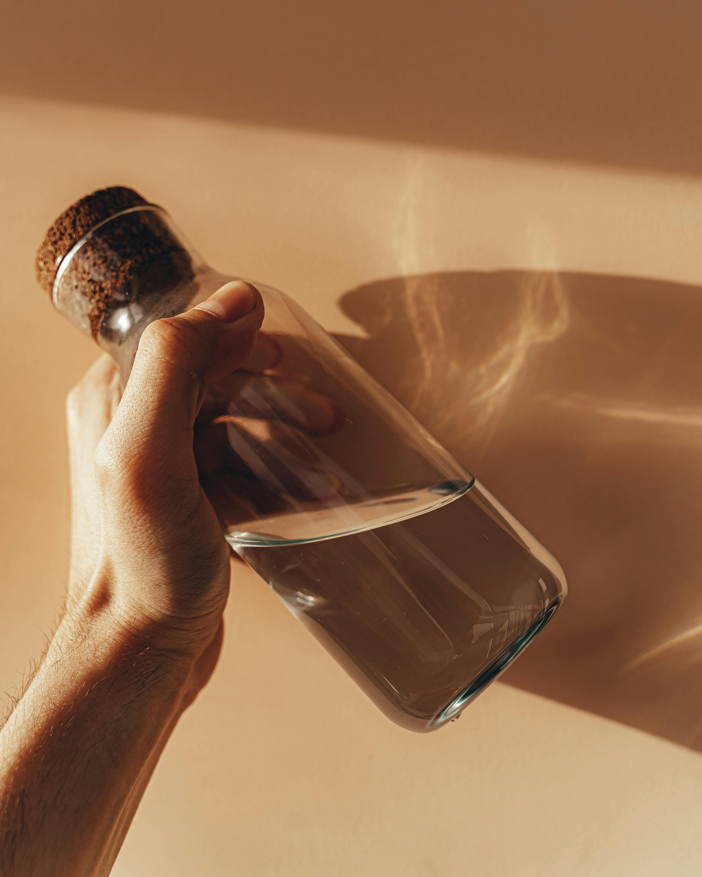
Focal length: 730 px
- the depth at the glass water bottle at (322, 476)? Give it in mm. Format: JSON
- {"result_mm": 226}
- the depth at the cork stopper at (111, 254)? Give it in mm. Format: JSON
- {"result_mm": 236}
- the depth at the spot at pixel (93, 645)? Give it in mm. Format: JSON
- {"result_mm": 259}
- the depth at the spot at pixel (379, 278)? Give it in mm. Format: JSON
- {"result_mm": 301}
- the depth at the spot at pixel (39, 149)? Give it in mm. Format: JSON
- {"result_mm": 318}
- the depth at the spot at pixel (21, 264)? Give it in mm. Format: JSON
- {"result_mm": 319}
